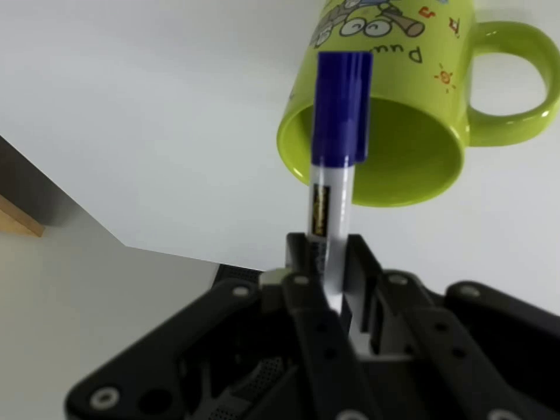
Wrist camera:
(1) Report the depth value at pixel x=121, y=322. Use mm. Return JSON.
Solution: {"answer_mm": 984}
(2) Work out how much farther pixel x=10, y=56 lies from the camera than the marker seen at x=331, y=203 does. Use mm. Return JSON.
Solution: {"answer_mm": 213}
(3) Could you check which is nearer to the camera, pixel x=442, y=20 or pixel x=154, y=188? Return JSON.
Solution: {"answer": "pixel x=442, y=20"}
